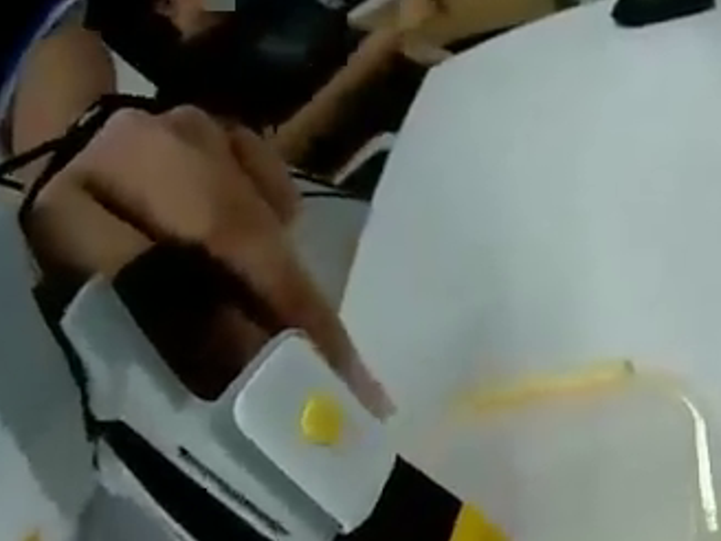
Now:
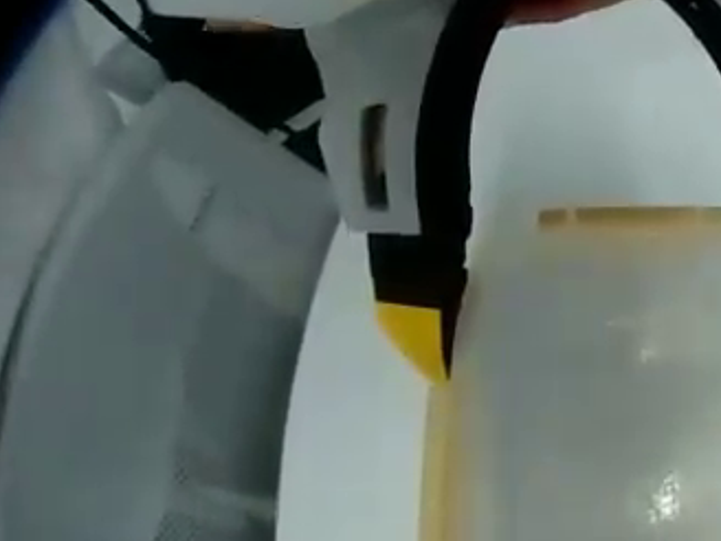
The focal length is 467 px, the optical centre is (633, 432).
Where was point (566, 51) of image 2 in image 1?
[517, 66]
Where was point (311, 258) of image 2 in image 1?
[350, 247]
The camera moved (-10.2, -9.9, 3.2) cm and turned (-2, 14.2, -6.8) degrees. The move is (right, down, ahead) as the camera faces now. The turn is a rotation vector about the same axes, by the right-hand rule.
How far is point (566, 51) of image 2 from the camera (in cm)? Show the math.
Match in image 1: (517, 66)
Lens distortion: too large to triangulate
Estimated depth ≈ 27.8 cm
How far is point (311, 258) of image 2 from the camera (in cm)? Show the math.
Match in image 1: (350, 247)
Lens distortion: too large to triangulate
Estimated depth ≈ 23.0 cm
